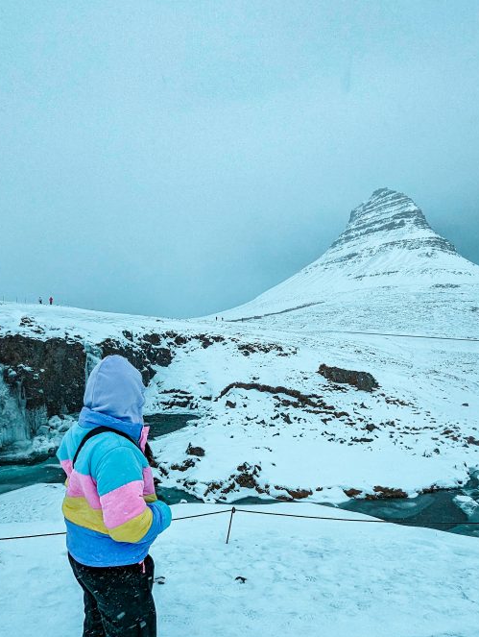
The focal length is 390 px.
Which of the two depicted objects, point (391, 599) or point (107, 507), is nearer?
point (107, 507)

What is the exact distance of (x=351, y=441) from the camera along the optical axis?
49.9 feet

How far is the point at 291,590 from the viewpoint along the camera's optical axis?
4810mm

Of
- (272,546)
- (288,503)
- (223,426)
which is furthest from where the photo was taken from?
(223,426)

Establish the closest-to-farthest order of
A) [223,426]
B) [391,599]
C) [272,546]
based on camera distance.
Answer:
[391,599] → [272,546] → [223,426]

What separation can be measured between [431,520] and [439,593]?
5.73 m

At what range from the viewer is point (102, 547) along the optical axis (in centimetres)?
231

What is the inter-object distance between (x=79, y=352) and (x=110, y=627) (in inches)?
708

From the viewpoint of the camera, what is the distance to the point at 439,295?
2964 inches

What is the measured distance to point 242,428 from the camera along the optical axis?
16342 mm

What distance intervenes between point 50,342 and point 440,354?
32507 mm

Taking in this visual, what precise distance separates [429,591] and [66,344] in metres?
17.7

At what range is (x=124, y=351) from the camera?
2119 centimetres

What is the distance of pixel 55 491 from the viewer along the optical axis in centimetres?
1114

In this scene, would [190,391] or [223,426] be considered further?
[190,391]

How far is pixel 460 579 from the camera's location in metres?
5.16

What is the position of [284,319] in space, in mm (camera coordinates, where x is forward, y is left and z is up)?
(65752, -7850, -793)

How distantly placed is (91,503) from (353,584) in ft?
14.7

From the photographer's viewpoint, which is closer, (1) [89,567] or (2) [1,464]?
(1) [89,567]

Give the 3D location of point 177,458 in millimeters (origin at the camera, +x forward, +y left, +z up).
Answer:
(13519, 2177, -5089)

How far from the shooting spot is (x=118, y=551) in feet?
7.61

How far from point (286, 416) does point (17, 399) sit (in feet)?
37.3

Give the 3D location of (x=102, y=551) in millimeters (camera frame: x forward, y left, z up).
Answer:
(2306, 834, -1440)
